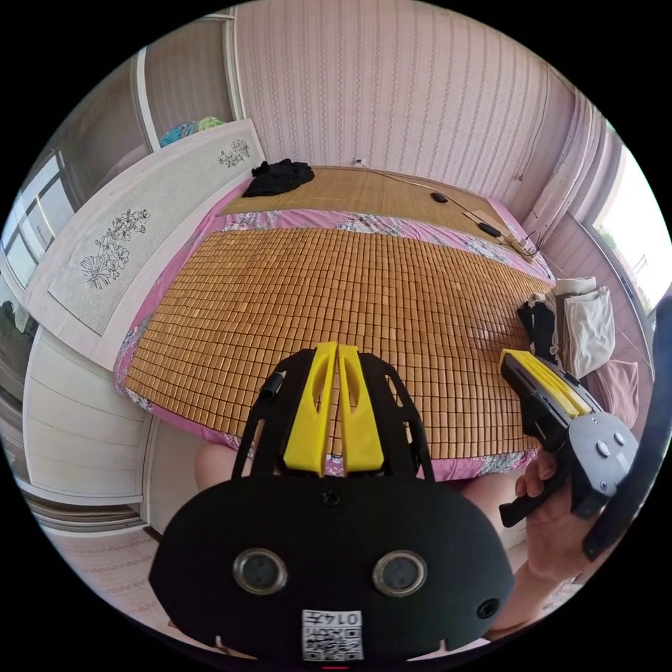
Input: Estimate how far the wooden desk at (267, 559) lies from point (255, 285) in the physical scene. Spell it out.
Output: not in frame
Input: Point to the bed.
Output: (176, 262)
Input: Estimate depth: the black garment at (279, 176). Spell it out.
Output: one hundred twelve centimetres
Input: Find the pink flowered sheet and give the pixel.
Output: (314, 222)
